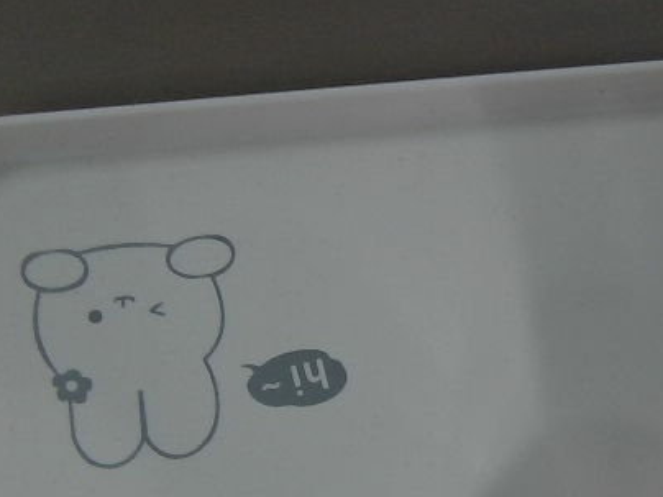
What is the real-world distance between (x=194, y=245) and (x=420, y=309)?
0.224ft

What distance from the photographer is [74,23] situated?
0.766 ft

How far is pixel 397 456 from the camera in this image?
218 mm

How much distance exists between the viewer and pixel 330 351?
222 millimetres

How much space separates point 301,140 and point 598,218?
91 mm

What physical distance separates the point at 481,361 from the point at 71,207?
0.127m

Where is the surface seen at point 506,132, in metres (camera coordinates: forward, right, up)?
(0.227, 0.052, 0.035)

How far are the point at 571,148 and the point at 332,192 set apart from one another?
73 mm

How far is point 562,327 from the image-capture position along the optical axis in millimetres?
221

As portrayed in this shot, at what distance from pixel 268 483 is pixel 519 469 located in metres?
0.074

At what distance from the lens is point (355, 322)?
22.2cm

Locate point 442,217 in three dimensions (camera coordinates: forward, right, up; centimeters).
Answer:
(22.5, 3.3, 0.9)

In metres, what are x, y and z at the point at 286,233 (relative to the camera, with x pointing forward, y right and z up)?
(0.225, -0.013, 0.004)

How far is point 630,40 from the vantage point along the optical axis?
231mm

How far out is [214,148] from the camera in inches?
8.93

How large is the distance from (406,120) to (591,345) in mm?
86

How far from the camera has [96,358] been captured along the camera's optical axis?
22.2 cm

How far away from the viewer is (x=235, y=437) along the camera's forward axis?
0.220 metres
